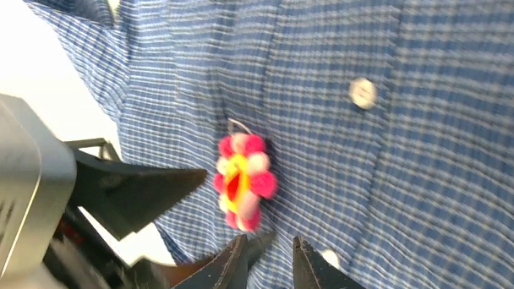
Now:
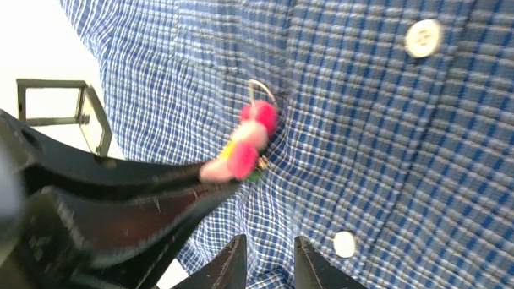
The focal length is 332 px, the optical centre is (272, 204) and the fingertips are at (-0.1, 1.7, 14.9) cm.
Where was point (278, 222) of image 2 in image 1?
[280, 247]
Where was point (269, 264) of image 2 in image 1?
[274, 286]
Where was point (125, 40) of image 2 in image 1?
[135, 104]
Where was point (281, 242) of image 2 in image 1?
[284, 265]
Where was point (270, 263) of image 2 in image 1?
[276, 284]
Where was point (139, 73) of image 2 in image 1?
[149, 130]
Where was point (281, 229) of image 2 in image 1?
[284, 253]
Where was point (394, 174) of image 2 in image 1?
[360, 200]
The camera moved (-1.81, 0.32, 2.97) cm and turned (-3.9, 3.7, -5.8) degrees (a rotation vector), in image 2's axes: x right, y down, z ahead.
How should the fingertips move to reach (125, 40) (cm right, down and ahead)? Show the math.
Match in image 1: (135, 104)
Lens distortion: small, but the parallax is too slight for a reliable depth
Estimated depth ≈ 25.7 cm
Right of the camera ≈ -11.6 cm
Down from the camera ≈ -12.9 cm
From the fingertips = (right, down, depth) − fingertips = (-11.6, -12.9, 25.7) − (-0.1, 1.7, 14.9) = (-11.5, -14.6, 10.8) cm
Between the fingers? no
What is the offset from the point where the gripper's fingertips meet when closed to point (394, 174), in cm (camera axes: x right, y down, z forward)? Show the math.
Match in image 1: (360, 200)
Lens distortion: small
Without the rotation = (360, 200) rotated by (3.9, -3.7, 5.8) degrees = (339, 185)
Disparity in x = 339 − 394 = -55 px
Pixels from centre = 339 − 272 = 67 px
Depth = (focal length × move right − pixels from centre × move ahead) / disparity = (332 × (-1.81) − 67 × 2.97) / (-55) = (-600.92 − 198.99) / (-55) = -799.91 / (-55) = 14.5 cm
Right of the camera = (x − centre x) × depth / focal length = (394 − 272) × 14.5 / 332 = 5.3 cm
Down from the camera = (y − centre y) × depth / focal length = (174 − 204) × 14.5 / 332 = -1.3 cm
From the fingertips = (right, down, depth) − fingertips = (5.3, -1.3, 14.5) − (-0.1, 1.7, 14.9) = (5.4, -3.0, -0.4) cm
Between the fingers? no
